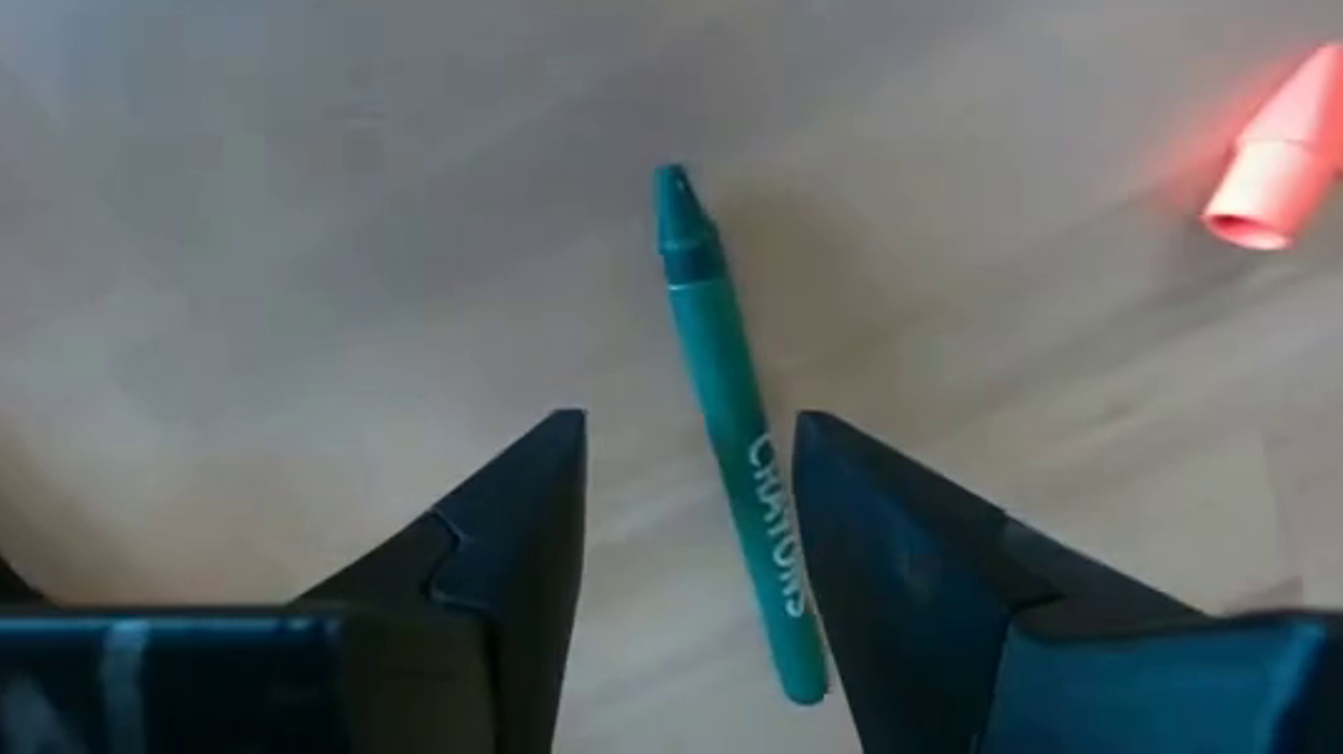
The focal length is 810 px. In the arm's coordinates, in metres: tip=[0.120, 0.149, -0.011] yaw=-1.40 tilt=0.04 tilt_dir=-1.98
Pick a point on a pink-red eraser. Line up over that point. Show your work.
Pink-red eraser: pixel (1289, 118)
Going straight down, the gripper lands at: (704, 452)
Gap right in the image ≈ 0.069 m
Gap up in the image ≈ 0.043 m
Image right, in the arm's axes = (cos(yaw), sin(yaw)) = (cos(-1.40), sin(-1.40)) = (0.170, -0.985)
Image up, in the arm's axes = (-sin(yaw), cos(yaw)) = (0.985, 0.170)
Move = gap right × image right + gap up × image up = 0.069 × (0.170, -0.985) + 0.043 × (0.985, 0.170) = (0.054, -0.061) m
New position = tip + move = (0.120, 0.149) + (0.054, -0.061) = (0.174, 0.088) m
Length of the move = √(0.054² + (-0.061)²) = 0.081 m
Lined up to begin with (within 0.02 m)? 0.081 ≥ 0.02, so no
